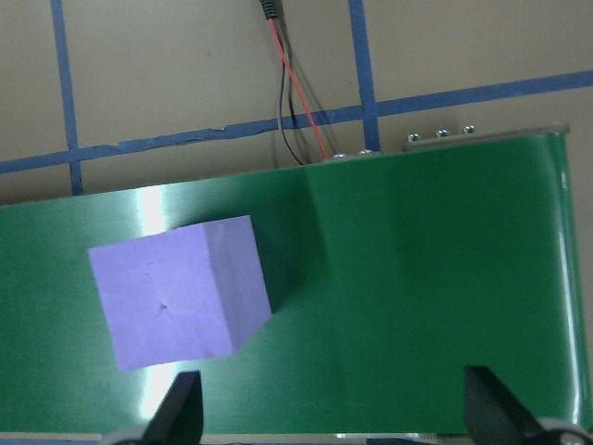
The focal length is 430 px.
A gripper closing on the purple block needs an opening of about 7.9 centimeters.
